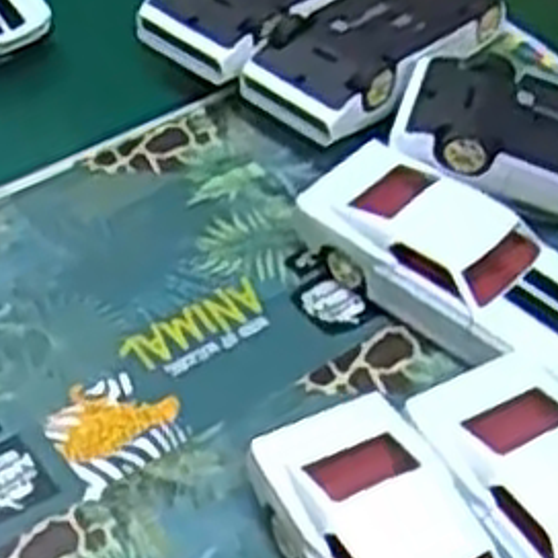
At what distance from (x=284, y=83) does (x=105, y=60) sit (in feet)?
0.343

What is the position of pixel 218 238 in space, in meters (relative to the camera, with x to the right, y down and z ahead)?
(-0.024, -0.015, 0.521)

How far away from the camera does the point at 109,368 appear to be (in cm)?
47.4

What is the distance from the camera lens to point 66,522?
429 mm

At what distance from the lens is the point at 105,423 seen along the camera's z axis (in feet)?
1.498

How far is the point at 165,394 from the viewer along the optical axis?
1.536ft

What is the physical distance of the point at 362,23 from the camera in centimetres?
56.6

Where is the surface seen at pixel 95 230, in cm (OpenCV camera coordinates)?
(-7.2, -1.9, 52.3)

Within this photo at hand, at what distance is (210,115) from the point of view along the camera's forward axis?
57.0cm

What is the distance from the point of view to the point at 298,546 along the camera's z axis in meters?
0.418

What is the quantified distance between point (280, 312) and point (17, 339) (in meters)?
0.098

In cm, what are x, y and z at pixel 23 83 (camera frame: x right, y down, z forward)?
(-11.5, -8.8, 60.0)

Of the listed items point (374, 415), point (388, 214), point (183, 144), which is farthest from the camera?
point (183, 144)

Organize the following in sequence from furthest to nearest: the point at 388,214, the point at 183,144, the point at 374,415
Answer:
the point at 183,144, the point at 388,214, the point at 374,415

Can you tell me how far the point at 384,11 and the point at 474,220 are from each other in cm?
13.2

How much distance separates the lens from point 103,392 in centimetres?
46.5

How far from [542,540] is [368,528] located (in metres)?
0.054

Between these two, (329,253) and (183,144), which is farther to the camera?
(183,144)

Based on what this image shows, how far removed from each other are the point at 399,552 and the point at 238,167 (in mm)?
211

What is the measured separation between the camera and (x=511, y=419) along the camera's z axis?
0.434 m

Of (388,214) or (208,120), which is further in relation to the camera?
(208,120)

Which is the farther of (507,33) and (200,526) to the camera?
(507,33)
